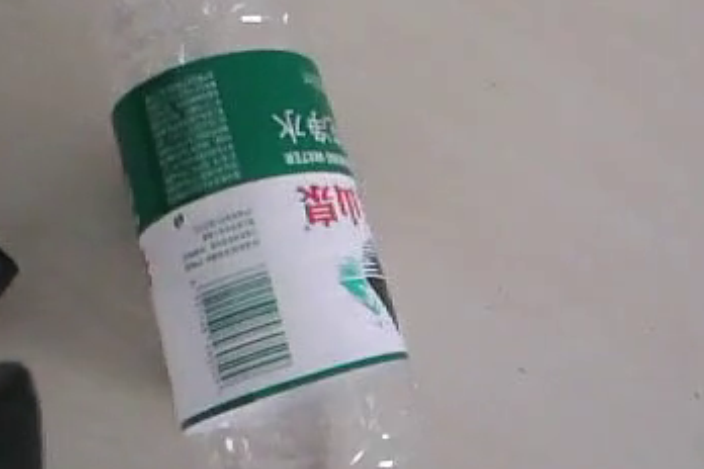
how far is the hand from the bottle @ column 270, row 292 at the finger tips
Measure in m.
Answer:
The bottle @ column 270, row 292 is located 0.126 metres from the end effector's fingertips.
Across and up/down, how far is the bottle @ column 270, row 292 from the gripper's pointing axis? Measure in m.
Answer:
To line the gripper up with the bottle @ column 270, row 292 in its own frame, it should move 0.029 metres to the left and 0.042 metres down.
